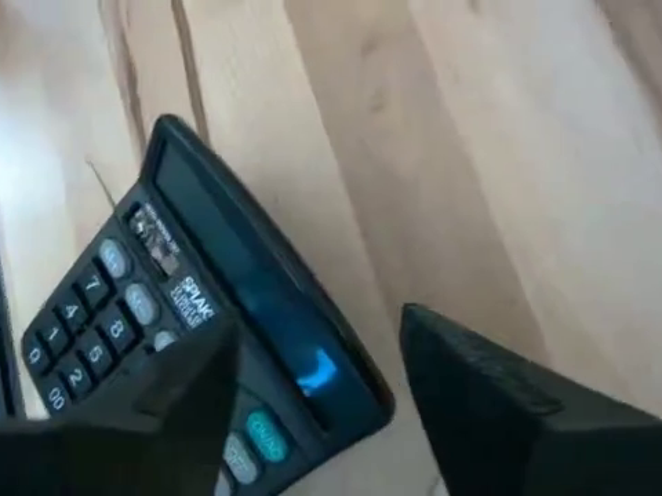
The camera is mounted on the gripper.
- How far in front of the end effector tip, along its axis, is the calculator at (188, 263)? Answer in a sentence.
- The along-axis distance from the fingertips to the calculator at (188, 263) works out to 4.1cm.
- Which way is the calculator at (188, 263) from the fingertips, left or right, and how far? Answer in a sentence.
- For the fingers to line up with the calculator at (188, 263), the hand should shift 4.3cm to the left.
